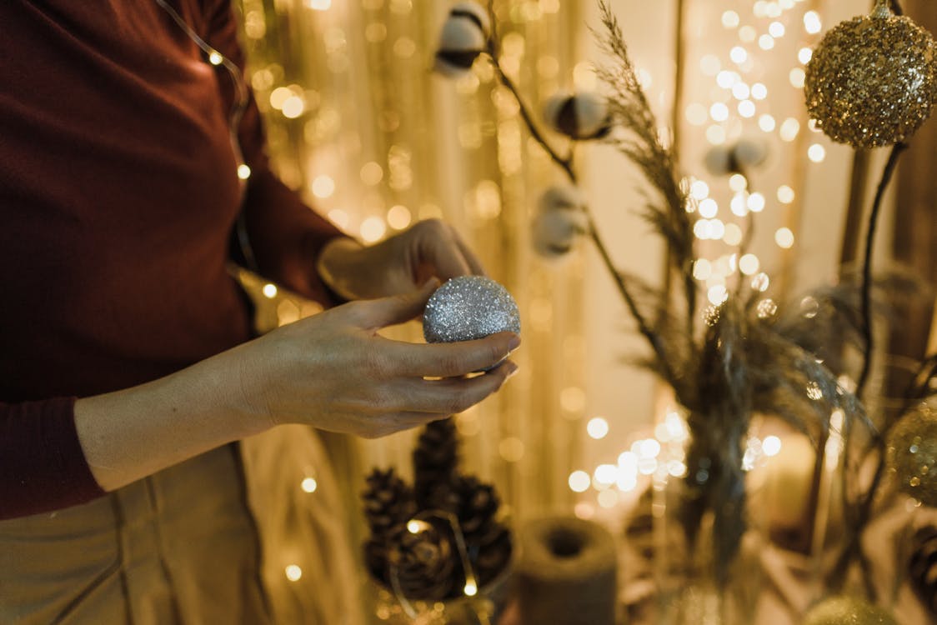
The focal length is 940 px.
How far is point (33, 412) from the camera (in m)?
0.504
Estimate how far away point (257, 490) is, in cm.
66.0
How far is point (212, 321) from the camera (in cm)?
64.3
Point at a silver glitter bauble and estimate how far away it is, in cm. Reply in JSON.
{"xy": [469, 310], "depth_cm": 56.4}
